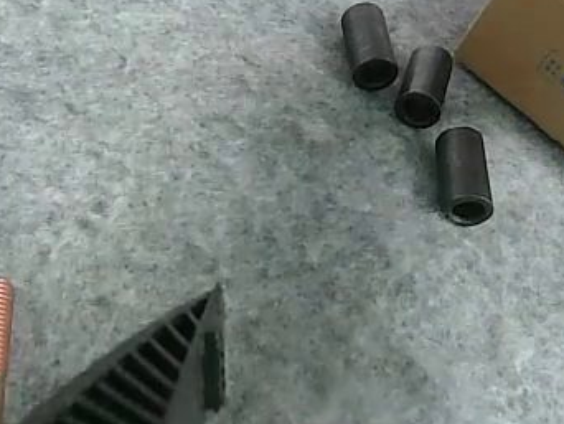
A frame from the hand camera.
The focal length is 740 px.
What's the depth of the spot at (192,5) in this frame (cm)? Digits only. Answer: 28.9
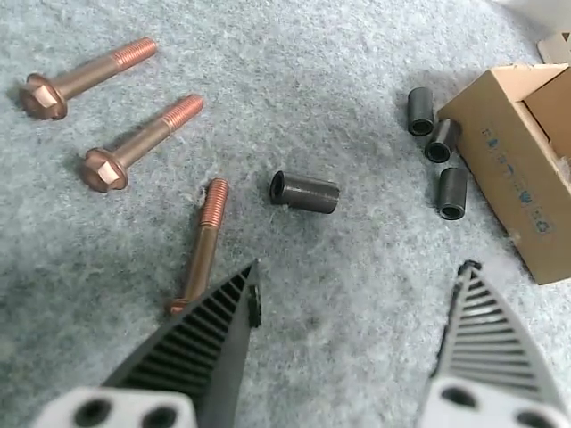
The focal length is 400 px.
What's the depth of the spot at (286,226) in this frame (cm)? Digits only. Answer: 21.1
